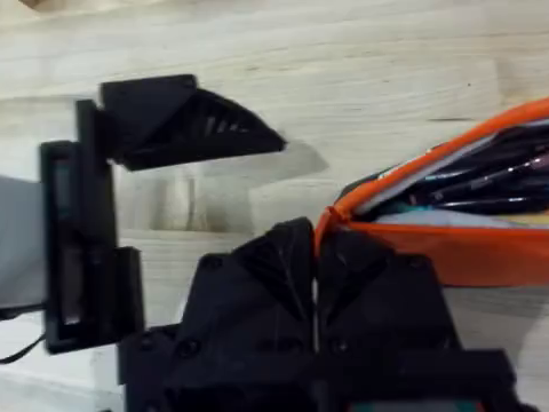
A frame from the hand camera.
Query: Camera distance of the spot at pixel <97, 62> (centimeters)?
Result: 44.8 cm
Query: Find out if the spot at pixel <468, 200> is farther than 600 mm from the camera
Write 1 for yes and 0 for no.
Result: 0
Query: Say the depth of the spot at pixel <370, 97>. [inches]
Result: 12.8 in
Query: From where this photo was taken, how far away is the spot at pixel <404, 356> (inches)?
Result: 4.1 in
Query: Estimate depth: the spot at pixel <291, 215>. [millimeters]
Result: 331 mm
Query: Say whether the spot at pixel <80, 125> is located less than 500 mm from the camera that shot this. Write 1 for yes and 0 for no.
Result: 1
